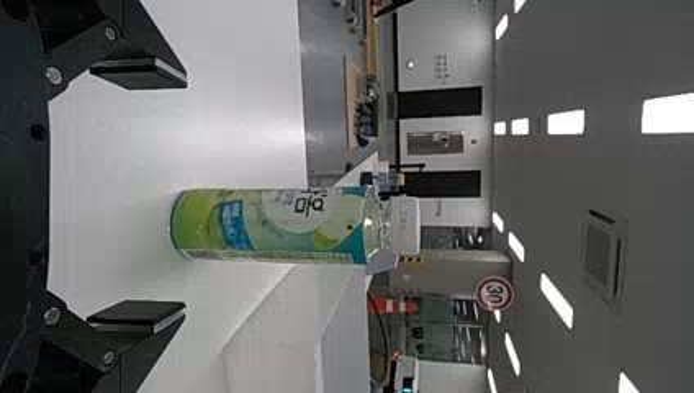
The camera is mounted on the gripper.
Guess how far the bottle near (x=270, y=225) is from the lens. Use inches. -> Depth: 9.5 inches.
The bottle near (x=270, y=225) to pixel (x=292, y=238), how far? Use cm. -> About 1.7 centimetres.
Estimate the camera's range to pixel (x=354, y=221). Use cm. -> Pixel (x=354, y=221) sits about 22.6 centimetres away.
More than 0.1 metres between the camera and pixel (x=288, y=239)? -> Yes
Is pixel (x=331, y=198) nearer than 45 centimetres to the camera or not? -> Yes
